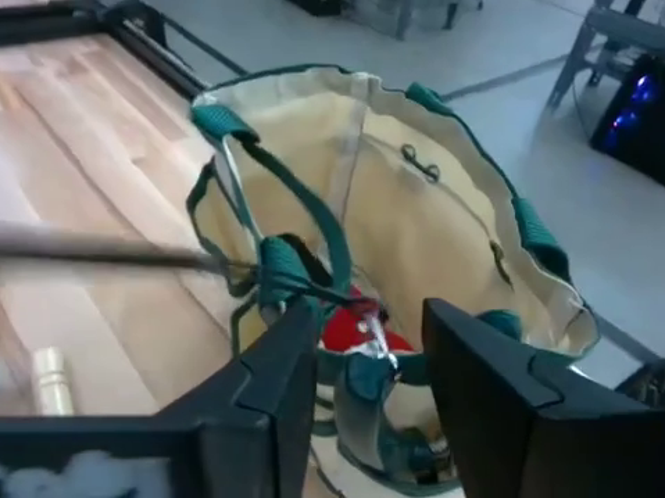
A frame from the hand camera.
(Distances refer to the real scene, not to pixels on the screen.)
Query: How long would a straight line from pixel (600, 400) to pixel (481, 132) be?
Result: 2.62 m
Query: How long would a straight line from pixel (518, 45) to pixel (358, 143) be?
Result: 3.91 m
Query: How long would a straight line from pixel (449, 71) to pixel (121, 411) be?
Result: 3.13 m
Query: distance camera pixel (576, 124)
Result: Depth: 2.74 m.
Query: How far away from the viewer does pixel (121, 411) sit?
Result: The depth is 0.25 m.
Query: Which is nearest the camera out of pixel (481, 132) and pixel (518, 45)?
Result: Going with pixel (481, 132).
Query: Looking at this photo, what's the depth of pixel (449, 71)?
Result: Depth: 2.96 m.
